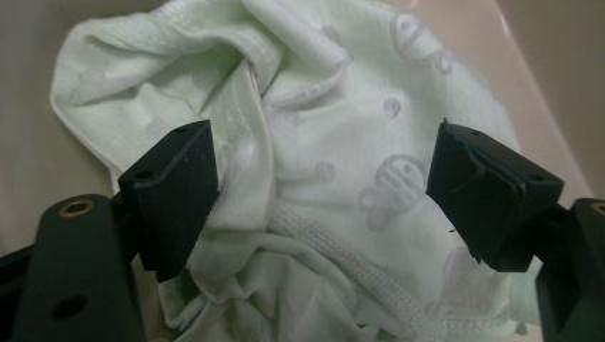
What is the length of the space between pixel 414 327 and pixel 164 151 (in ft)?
0.32

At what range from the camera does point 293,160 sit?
10.6cm

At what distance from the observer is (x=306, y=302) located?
0.10m

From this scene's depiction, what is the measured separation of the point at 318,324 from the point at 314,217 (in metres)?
0.04

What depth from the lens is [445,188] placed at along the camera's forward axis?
97 millimetres

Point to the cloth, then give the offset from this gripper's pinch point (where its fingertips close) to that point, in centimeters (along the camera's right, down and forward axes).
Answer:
(321, 143), offset (0.2, -0.5, 0.4)

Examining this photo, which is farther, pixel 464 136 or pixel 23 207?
pixel 464 136

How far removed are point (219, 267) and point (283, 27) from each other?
80 mm

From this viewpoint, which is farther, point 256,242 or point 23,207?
point 256,242

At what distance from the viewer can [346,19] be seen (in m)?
0.12

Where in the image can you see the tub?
[27, 143]

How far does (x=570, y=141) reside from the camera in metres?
0.13

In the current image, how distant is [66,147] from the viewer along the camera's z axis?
0.09 meters

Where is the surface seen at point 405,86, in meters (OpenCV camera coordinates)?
(0.039, -0.032, 0.117)

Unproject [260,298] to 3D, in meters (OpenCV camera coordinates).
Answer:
(-0.014, 0.041, 0.100)

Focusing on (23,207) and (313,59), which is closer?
(23,207)

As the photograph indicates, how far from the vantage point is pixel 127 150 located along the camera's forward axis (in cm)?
9.5

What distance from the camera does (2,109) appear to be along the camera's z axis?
7.9cm
